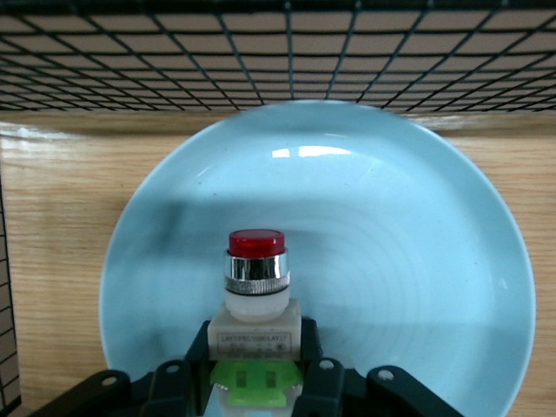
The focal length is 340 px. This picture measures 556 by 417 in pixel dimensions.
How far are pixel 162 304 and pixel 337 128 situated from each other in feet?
0.38

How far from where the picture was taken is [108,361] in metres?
0.15

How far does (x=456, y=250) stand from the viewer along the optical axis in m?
0.16

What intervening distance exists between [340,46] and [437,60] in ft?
0.10

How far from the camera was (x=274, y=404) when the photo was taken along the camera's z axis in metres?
0.13

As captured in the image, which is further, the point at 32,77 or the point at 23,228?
the point at 23,228

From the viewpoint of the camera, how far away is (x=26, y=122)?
0.547ft

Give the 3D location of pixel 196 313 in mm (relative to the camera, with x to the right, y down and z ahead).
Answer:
(-41, 50, 166)

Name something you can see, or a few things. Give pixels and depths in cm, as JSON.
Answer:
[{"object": "plate", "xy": [418, 252], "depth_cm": 15.9}, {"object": "red button", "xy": [257, 261], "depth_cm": 13.3}]

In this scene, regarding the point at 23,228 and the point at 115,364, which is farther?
the point at 23,228

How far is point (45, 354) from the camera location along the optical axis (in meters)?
0.18

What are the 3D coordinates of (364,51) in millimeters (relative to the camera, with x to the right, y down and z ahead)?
(22, -42, 88)

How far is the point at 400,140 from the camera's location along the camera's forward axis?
5.69 inches

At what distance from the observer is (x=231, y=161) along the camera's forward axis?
0.503 feet

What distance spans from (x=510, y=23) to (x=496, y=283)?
4.78 inches

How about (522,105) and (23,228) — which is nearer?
(522,105)

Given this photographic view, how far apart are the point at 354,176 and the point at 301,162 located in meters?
0.03

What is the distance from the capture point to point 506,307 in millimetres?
153
